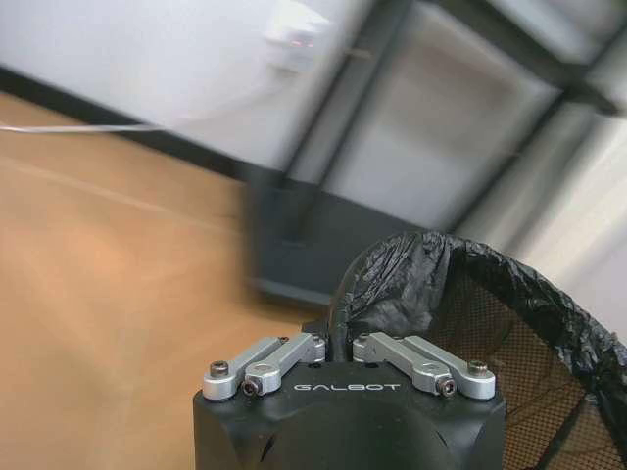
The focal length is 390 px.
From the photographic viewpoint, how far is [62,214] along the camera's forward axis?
0.64 metres

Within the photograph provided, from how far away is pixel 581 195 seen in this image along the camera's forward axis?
1.02 meters

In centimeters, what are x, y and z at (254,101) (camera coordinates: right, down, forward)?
(-14.2, -32.7, 90.0)

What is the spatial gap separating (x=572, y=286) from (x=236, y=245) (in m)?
1.09

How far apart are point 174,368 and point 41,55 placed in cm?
71.5

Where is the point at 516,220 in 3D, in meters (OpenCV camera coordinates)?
(0.551, -0.056, 1.049)

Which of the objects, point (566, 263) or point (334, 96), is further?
point (566, 263)

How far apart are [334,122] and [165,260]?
42.8 cm

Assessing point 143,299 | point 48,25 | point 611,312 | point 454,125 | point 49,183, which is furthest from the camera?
point 611,312

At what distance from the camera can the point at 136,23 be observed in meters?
0.77

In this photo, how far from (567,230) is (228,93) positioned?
39.09 inches

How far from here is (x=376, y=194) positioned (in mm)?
1101

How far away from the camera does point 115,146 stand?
864 millimetres

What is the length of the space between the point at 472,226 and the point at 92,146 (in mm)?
998

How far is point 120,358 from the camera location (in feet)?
1.64

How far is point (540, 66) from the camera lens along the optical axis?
750 millimetres

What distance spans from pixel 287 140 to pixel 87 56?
18.11 inches

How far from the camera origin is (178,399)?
1.634 feet

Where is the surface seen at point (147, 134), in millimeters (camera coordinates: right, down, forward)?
(-393, -250, 899)

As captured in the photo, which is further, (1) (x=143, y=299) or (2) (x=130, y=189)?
(2) (x=130, y=189)

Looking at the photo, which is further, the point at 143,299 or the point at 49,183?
the point at 49,183

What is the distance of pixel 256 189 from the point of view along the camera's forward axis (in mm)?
844

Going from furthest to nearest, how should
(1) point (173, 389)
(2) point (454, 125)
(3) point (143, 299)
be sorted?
(2) point (454, 125)
(3) point (143, 299)
(1) point (173, 389)
